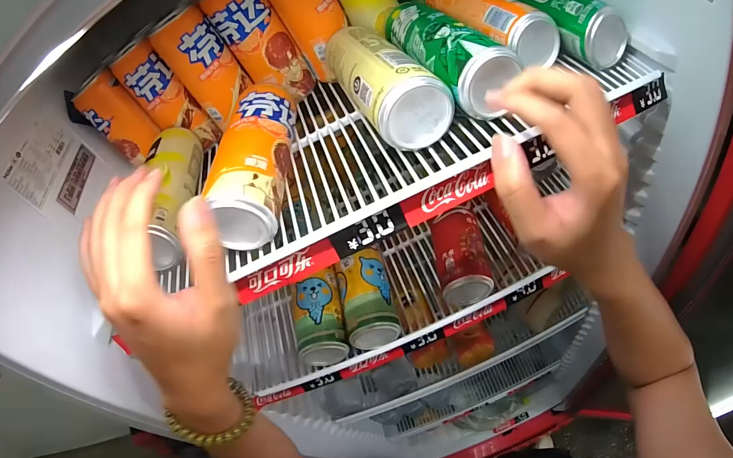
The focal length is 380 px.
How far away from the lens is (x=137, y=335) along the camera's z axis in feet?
0.561

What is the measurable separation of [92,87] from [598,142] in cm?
41.4

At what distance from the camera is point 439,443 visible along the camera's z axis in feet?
3.531

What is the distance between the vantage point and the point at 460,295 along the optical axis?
389mm

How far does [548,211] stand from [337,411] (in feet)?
1.649

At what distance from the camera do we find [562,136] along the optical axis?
0.562ft

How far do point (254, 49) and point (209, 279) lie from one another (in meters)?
0.227

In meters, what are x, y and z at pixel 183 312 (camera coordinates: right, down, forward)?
(-0.098, 0.045, 0.182)

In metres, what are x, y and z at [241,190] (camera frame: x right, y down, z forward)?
(-0.077, -0.025, 0.223)

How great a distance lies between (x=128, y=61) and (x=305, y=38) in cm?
17.1

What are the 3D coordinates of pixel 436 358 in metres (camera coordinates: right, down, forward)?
(0.123, 0.216, 0.601)

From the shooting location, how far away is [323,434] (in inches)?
22.34

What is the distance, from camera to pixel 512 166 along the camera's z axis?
0.195 metres

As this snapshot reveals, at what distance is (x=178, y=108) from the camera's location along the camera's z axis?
0.330m

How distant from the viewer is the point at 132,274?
169 mm

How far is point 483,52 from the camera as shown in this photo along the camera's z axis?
21.3 cm

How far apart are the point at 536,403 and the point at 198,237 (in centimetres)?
123.2
